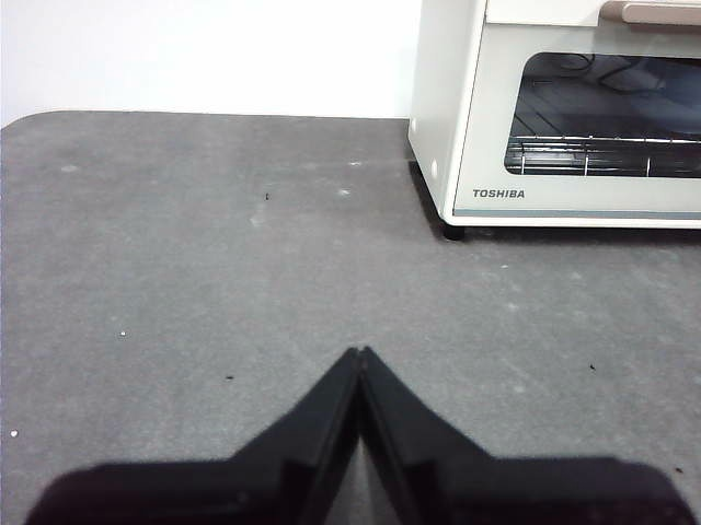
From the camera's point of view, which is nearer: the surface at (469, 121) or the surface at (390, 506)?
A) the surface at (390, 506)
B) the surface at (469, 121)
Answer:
A
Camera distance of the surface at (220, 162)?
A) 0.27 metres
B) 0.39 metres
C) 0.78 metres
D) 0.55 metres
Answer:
D
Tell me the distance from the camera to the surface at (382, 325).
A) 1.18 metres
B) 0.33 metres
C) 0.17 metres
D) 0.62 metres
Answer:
B
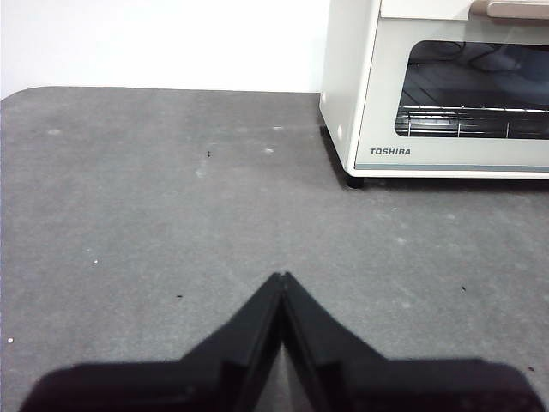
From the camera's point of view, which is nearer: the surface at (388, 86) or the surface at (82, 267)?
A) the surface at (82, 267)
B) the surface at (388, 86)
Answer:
A
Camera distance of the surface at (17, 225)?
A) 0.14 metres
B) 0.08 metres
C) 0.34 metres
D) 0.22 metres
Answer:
C
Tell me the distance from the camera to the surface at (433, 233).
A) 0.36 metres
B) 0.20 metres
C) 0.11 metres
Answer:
A
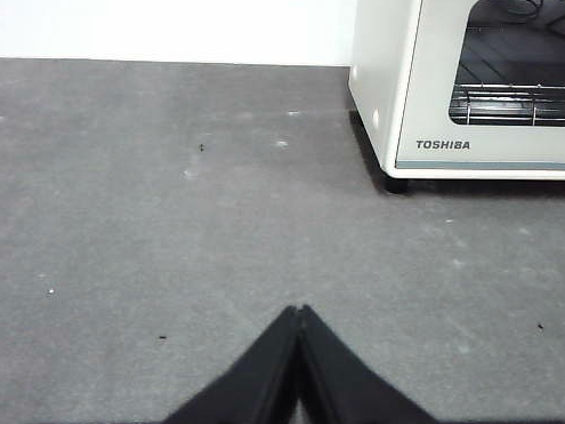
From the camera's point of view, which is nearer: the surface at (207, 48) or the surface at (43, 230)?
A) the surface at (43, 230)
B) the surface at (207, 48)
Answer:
A
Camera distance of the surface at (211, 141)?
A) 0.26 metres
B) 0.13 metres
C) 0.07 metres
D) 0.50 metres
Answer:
D
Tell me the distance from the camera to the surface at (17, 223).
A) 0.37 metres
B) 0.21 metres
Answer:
A
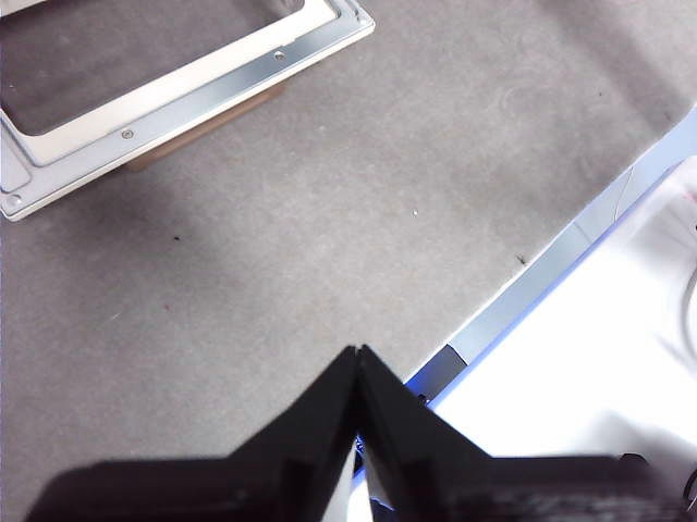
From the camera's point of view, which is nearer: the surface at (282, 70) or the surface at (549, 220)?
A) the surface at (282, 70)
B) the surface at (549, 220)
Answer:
A
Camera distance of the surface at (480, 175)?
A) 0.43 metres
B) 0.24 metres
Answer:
A
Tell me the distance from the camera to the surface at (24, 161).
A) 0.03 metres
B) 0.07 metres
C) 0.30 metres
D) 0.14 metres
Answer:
C
